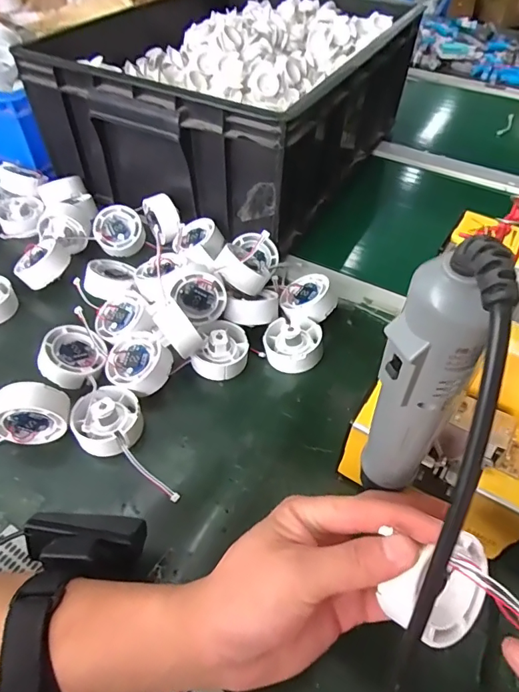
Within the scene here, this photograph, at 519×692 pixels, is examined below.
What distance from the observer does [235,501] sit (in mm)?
347

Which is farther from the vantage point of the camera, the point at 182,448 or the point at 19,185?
the point at 19,185

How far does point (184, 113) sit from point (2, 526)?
0.40 metres

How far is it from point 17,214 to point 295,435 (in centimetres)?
43.7

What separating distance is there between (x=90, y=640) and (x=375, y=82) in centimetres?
68.0

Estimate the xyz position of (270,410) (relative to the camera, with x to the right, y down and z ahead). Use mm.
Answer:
(10, 56, 403)

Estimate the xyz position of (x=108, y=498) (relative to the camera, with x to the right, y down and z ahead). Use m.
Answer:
(-0.116, 0.117, 0.356)

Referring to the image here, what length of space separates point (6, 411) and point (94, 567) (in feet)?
0.48

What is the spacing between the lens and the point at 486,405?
0.415 feet

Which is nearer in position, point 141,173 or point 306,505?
point 306,505

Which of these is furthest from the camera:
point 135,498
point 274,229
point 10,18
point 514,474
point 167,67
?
point 10,18

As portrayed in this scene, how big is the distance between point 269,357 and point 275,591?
250mm

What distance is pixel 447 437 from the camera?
0.29m

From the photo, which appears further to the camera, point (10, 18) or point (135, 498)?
point (10, 18)

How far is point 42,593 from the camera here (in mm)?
246

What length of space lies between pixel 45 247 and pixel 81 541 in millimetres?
360

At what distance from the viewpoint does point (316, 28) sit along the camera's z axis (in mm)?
643

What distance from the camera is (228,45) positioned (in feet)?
1.86

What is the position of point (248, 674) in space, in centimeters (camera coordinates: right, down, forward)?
(-0.6, 16.4, 23.1)

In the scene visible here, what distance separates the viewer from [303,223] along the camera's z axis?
575 mm

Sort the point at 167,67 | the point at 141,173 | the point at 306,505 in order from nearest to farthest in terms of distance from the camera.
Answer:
the point at 306,505 < the point at 141,173 < the point at 167,67

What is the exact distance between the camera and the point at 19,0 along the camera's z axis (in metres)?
0.76

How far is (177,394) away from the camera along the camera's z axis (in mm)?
441
